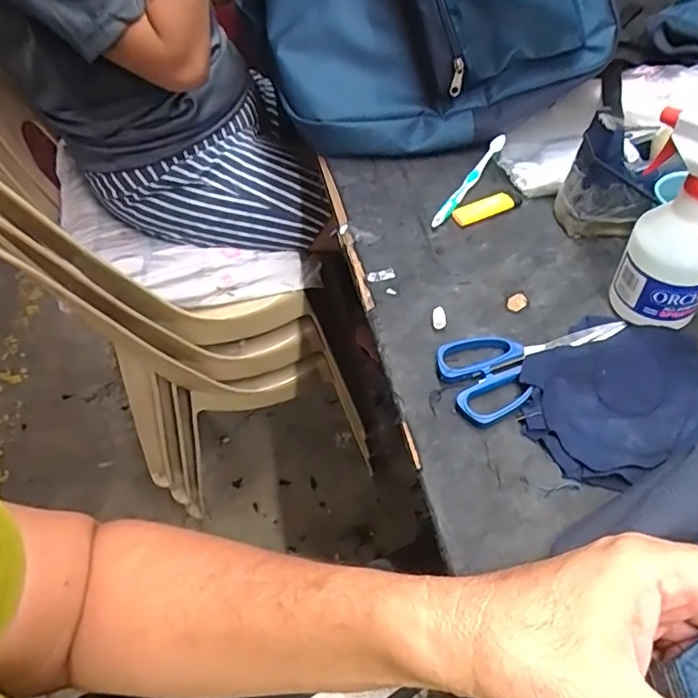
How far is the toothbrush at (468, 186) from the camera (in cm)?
65.0
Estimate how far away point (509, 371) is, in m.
0.49
